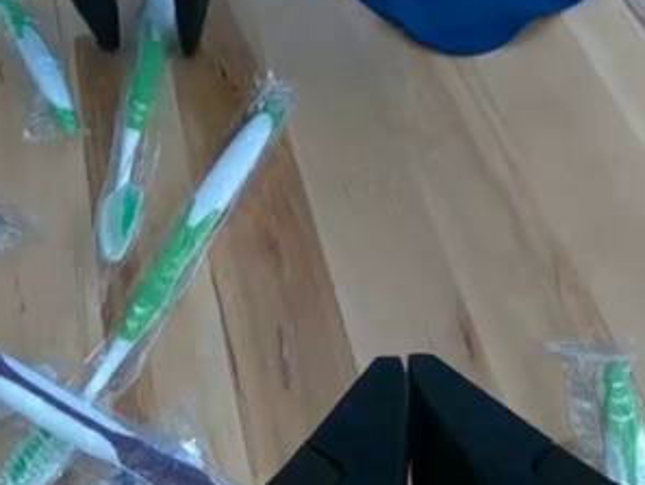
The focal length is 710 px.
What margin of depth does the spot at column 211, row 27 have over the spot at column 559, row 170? 66 mm.
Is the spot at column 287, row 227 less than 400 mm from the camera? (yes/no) Yes.
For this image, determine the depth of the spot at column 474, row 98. 295 mm.
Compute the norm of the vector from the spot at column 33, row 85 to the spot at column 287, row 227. 149 mm.
